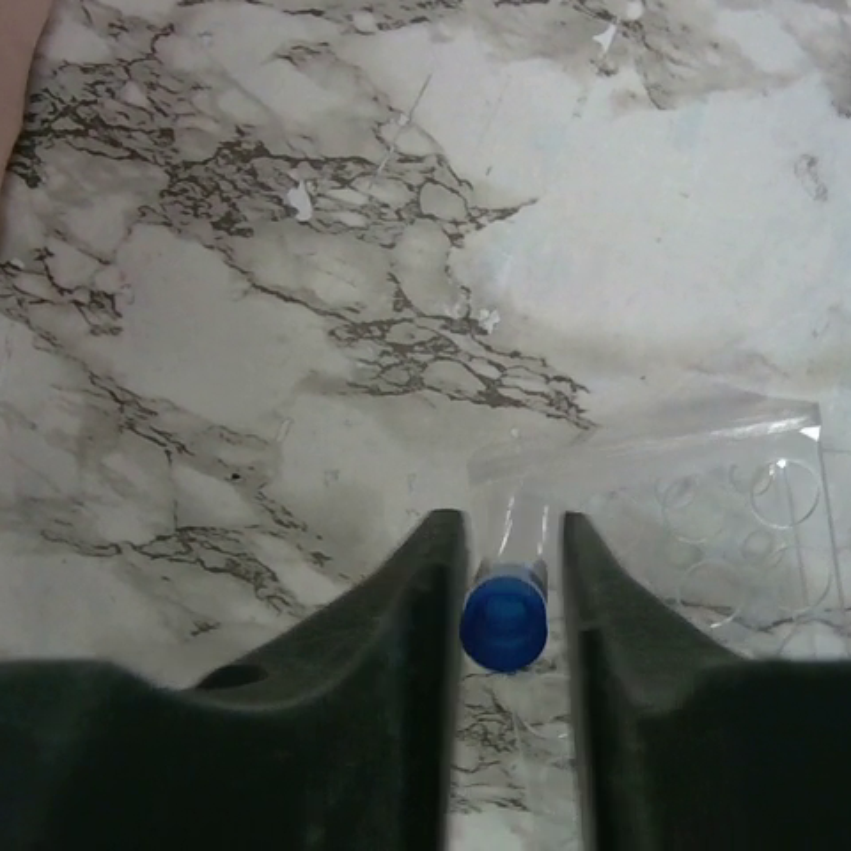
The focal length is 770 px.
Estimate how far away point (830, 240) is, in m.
0.192
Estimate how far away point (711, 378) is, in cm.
19.5
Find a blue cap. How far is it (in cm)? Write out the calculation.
Location: (500, 630)
Edge pixels: (503, 577), (503, 671)
Size in the image = 671 - 577 = 94 px
True size ≈ 1.4 cm
Depth = focal length · true size / size in the image = 770 · 1.4 / 94 = 11.5 cm
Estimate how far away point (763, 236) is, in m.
0.192
